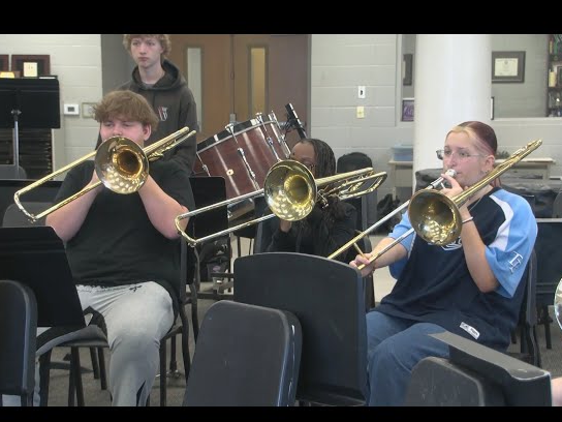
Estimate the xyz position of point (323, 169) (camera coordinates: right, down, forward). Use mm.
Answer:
(167, -163, 3303)

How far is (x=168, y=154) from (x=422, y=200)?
5.26 ft

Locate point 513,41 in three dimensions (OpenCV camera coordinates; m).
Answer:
(2.31, -1.67, 8.45)

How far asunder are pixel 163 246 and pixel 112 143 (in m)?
0.43

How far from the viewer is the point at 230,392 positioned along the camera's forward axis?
1.90 m

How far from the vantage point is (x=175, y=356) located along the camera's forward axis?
154 inches

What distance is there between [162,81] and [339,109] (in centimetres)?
478

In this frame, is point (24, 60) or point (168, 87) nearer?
point (168, 87)

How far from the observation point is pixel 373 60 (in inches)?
341

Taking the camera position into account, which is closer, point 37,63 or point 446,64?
point 446,64

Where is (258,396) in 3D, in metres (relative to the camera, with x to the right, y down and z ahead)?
(-0.05, 0.40, 1.84)

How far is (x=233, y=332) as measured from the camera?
6.38 ft

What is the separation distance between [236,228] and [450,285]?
2.86ft

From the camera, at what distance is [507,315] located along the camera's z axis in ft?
8.85

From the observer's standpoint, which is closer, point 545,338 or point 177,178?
point 177,178

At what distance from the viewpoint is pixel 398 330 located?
2804 millimetres

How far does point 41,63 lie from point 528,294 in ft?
22.3

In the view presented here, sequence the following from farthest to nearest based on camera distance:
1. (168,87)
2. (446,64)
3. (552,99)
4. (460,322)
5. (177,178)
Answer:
(552,99), (446,64), (168,87), (177,178), (460,322)

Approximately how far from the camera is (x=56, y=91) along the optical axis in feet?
18.9

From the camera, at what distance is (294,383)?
72.1 inches

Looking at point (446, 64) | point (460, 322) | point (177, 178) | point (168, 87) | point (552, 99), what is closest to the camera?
point (460, 322)

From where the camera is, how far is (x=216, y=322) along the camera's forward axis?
199 centimetres

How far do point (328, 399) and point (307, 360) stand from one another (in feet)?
0.36
